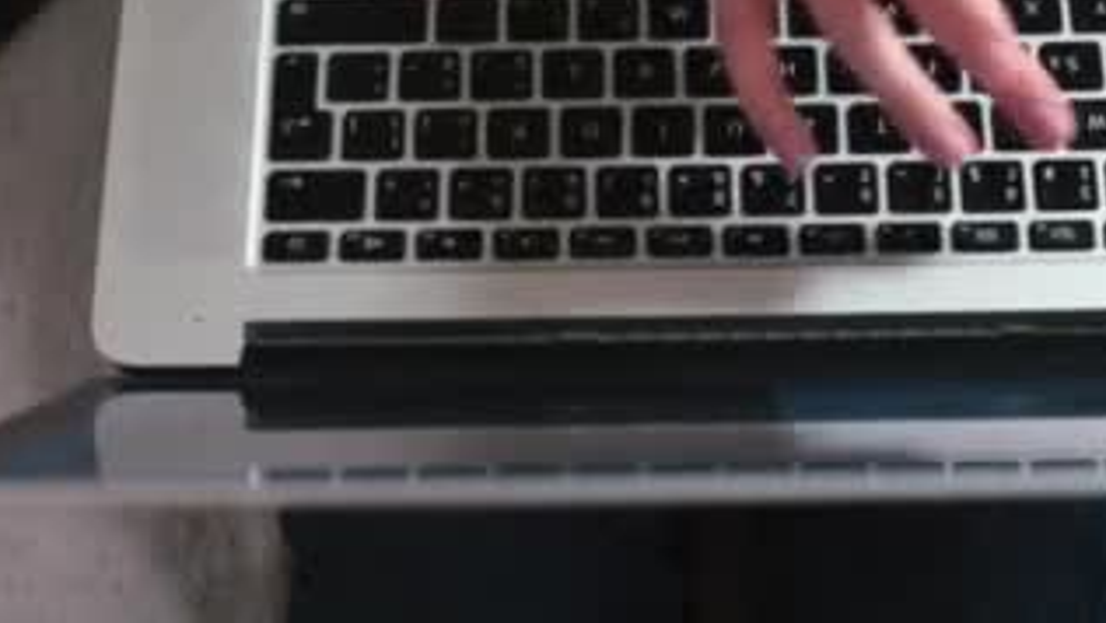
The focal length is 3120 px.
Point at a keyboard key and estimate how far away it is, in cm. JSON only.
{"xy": [351, 22], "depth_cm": 82.2}
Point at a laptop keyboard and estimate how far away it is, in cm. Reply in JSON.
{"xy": [666, 141], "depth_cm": 80.6}
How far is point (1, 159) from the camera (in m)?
0.893
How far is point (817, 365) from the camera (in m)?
0.791
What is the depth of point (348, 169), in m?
0.808
